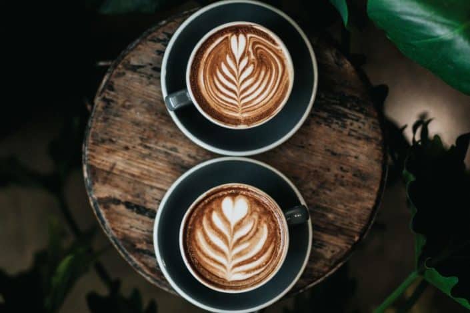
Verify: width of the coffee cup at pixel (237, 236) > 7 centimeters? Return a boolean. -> true
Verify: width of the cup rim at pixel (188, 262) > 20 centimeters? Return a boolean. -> false
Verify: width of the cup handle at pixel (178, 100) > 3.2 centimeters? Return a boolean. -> false
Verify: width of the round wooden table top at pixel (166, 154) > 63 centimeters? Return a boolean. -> false
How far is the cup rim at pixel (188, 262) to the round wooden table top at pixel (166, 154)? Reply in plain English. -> As the crow flies, the cup rim at pixel (188, 262) to the round wooden table top at pixel (166, 154) is 10.7 centimeters.
